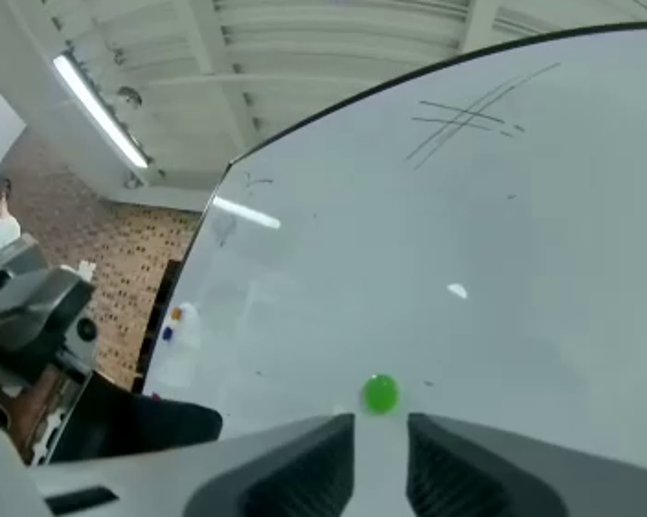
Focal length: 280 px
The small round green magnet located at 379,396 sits 212 millimeters from the camera.
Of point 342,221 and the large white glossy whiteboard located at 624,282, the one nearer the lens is the large white glossy whiteboard located at 624,282.
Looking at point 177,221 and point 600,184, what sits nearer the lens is point 600,184.
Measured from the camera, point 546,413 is 128 millimeters away.
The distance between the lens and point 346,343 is 262 millimeters.
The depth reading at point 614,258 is 137 millimeters.
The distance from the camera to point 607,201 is 156 millimeters.
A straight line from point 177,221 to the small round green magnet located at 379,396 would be 3136 millimeters long.
